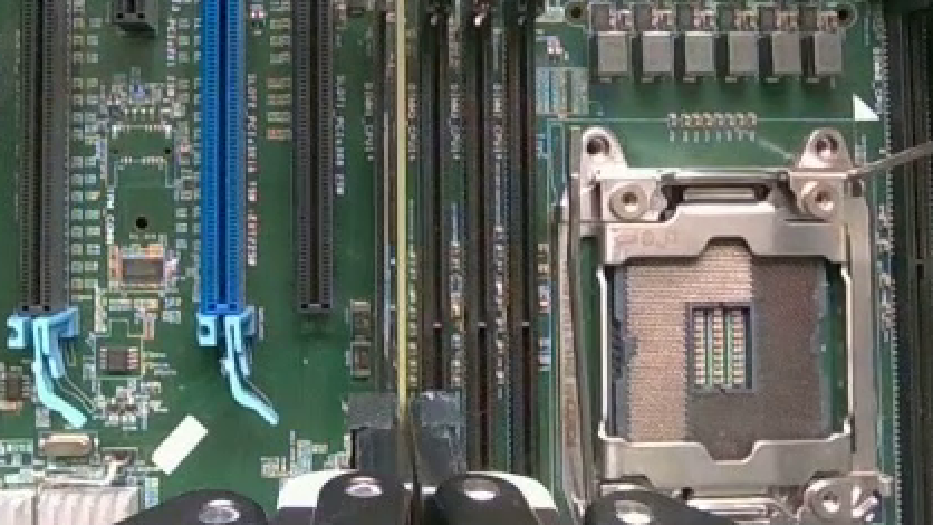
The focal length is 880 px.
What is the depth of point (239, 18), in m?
0.204
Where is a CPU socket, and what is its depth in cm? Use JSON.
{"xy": [719, 289], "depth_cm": 20.7}
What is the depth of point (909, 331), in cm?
21.1
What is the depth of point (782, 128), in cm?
21.3
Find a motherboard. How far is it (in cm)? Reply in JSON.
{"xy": [322, 90], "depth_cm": 20.6}
